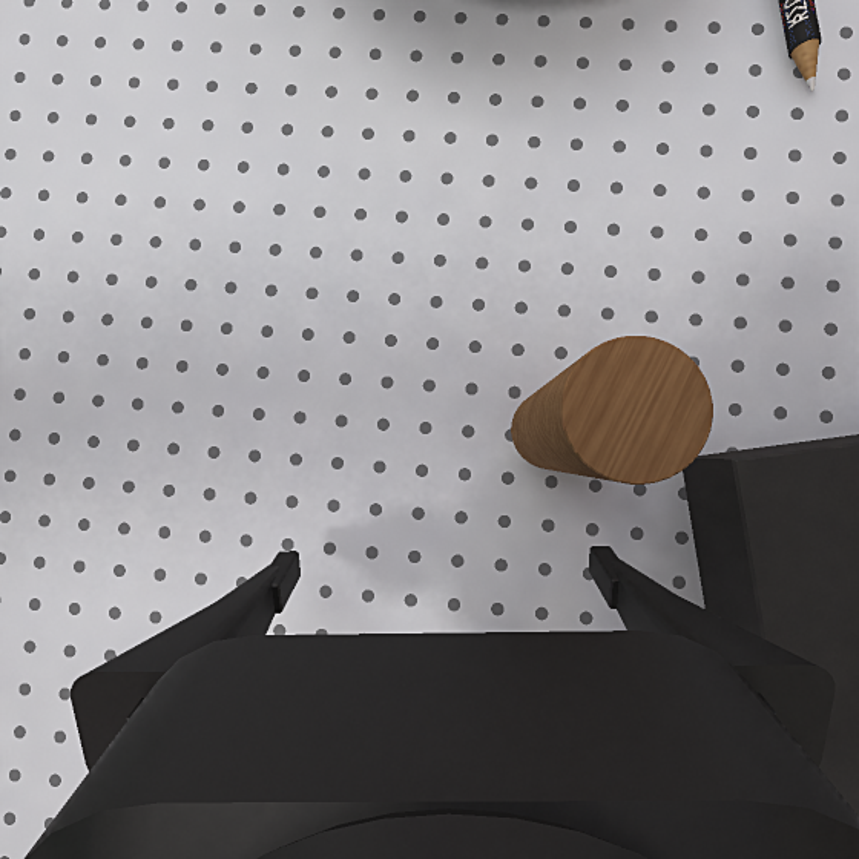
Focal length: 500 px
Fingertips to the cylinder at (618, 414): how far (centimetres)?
The gap from the gripper tips to the cylinder at (618, 414) is around 9.0 cm.
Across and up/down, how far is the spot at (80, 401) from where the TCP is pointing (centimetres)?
Centering the claw on the spot at (80, 401) means moving it 14.1 cm to the left and 4.7 cm up.
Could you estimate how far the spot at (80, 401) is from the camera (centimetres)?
The spot at (80, 401) sits 19.5 cm from the camera.
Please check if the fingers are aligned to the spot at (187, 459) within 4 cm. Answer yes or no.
no
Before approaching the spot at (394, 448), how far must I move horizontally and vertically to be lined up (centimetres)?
To face the spot at (394, 448) head-on, the hand should translate 1.8 cm to the left and 3.1 cm up.
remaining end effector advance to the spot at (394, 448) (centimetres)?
Along the tool axis, the spot at (394, 448) sits beyond the tool tip by 2.8 cm.
